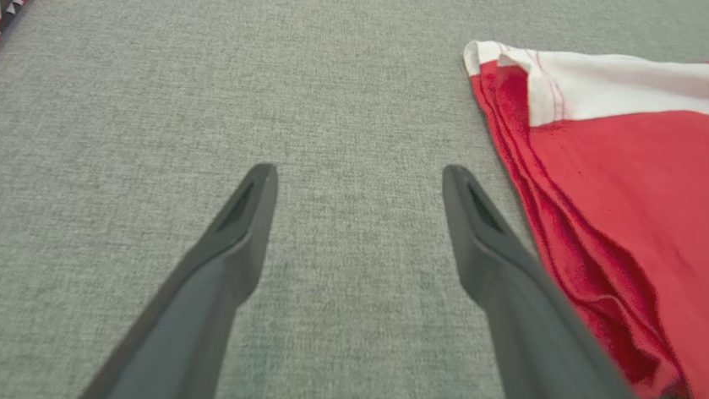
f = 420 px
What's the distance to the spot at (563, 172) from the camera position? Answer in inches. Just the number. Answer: 6.4
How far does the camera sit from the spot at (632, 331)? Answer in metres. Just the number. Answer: 0.127
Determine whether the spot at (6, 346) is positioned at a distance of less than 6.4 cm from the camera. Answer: nope
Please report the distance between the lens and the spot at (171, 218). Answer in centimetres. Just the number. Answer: 13.7
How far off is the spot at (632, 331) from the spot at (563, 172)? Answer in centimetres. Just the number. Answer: 6.2
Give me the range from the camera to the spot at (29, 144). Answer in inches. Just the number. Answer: 5.7
